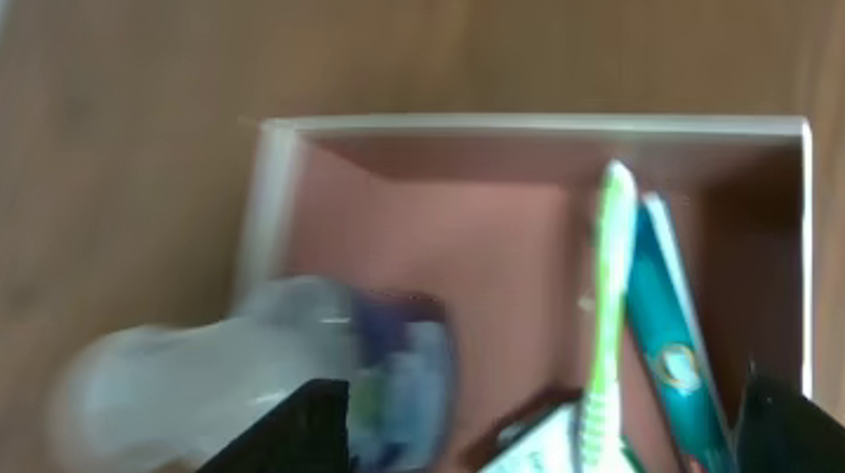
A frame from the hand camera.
<question>Compute the depth of the bottle at x=168, y=389 in camera coordinates. Use cm. Leave out the unit.</question>
<answer>20.5</answer>
<question>What forward advance puts the fingertips level with the green toothbrush, in cm? Leave out the unit.</question>
<answer>13.3</answer>
<question>Tell me how to nudge the arm so it's aiming right at the green toothbrush. Use cm.</question>
<answer>2.9 right, 14.2 down</answer>
<question>Camera view: the bottle at x=168, y=389 left or right of the gripper?</question>
<answer>left</answer>
